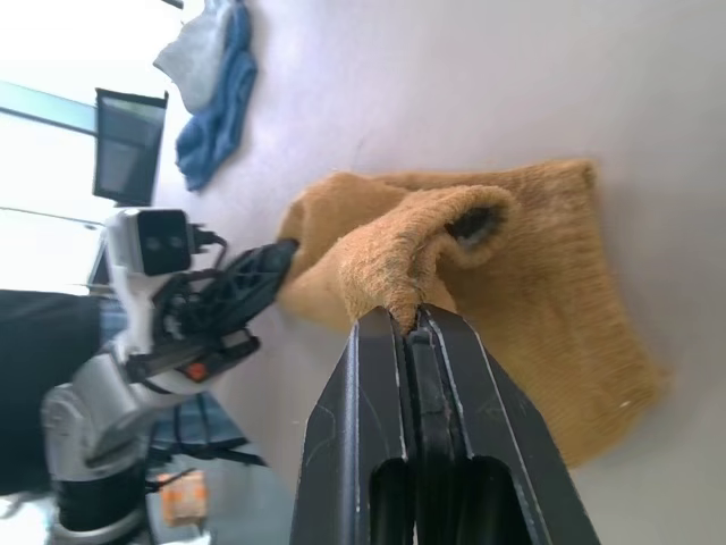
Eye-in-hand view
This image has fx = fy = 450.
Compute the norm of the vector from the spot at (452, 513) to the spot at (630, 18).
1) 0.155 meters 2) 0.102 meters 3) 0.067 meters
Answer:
1)
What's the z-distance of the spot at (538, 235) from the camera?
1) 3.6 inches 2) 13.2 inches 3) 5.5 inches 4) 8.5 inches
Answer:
3)
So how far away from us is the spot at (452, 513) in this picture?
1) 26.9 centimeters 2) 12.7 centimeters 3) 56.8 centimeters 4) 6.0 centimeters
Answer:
4)
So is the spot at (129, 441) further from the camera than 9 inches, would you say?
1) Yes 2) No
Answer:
1)
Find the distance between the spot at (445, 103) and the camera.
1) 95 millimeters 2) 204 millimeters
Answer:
2)
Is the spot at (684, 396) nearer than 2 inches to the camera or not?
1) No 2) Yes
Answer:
1)
